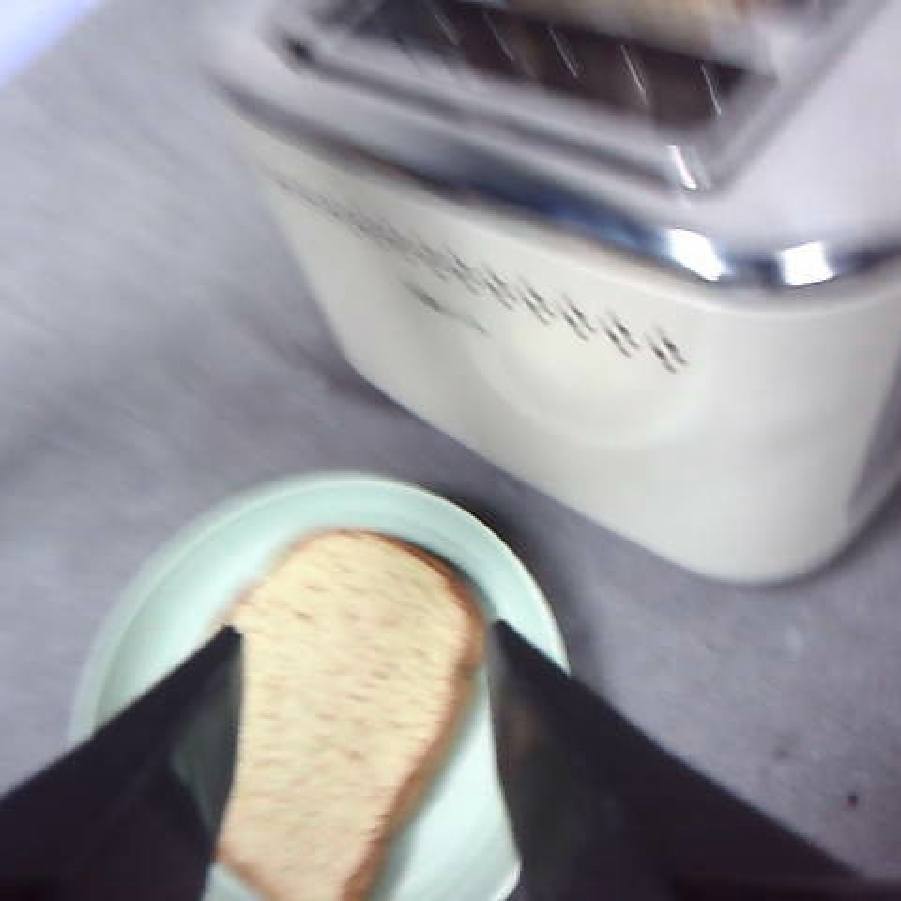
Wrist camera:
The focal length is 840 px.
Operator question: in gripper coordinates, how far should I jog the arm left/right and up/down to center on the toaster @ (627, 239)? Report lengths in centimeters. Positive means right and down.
[6.5, -4.5]
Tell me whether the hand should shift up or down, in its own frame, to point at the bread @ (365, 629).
down
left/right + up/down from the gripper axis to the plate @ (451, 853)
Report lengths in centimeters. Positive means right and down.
[3.2, 17.7]
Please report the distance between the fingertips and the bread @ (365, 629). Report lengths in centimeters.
22.7
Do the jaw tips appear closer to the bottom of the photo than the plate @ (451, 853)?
no
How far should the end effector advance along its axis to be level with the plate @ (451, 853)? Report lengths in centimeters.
13.0
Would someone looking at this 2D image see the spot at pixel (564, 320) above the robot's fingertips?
yes
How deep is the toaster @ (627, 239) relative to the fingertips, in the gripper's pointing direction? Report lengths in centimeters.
10.9
